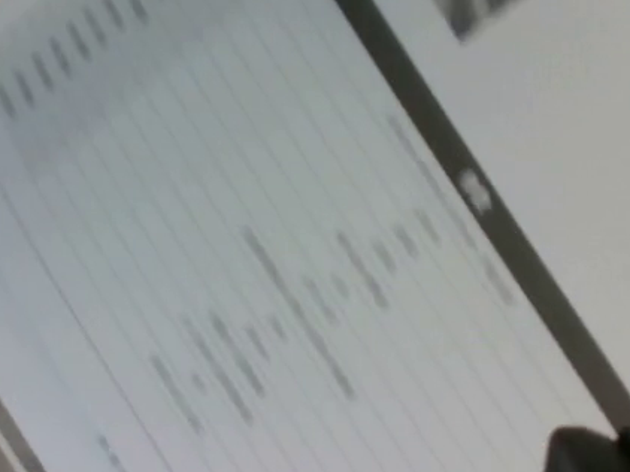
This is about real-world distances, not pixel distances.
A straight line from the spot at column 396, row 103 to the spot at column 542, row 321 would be 6.4 cm long.
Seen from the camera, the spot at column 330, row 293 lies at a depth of 23.3 cm.
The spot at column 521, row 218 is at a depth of 22.3 cm.
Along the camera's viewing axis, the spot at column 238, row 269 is 23.9 cm out.
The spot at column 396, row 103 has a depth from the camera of 22.9 cm.
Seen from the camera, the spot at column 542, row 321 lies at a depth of 22.3 cm.
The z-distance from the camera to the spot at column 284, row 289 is 23.6 cm.
